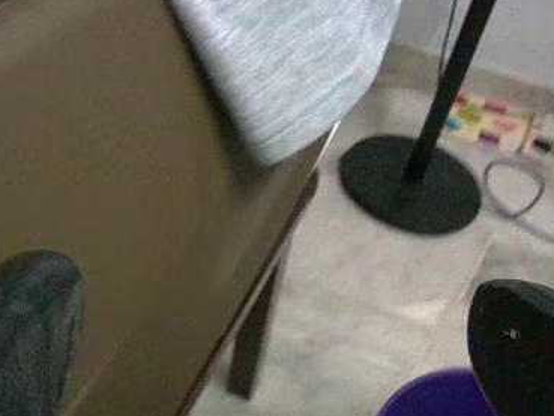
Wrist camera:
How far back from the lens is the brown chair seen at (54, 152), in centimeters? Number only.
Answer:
18.7
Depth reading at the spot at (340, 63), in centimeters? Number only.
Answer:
28.9
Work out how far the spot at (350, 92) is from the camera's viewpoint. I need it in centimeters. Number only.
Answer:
29.4
